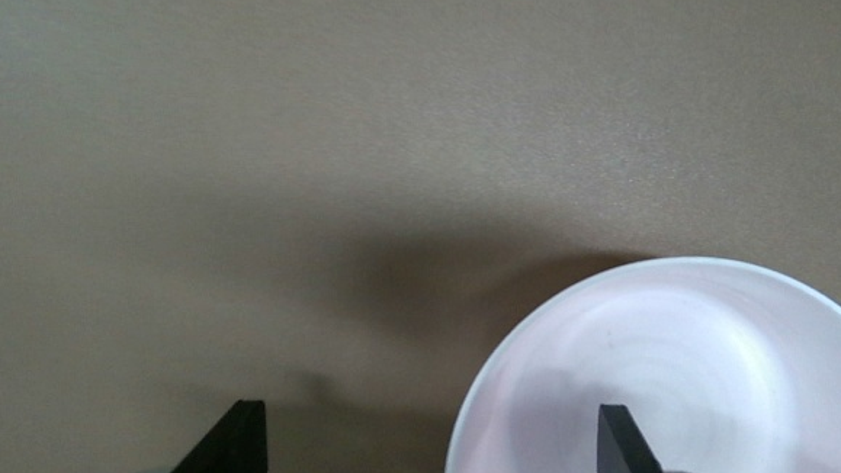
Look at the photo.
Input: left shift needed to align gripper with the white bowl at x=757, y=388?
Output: No.
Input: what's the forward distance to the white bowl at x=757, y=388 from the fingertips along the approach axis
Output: 0.4 inches.
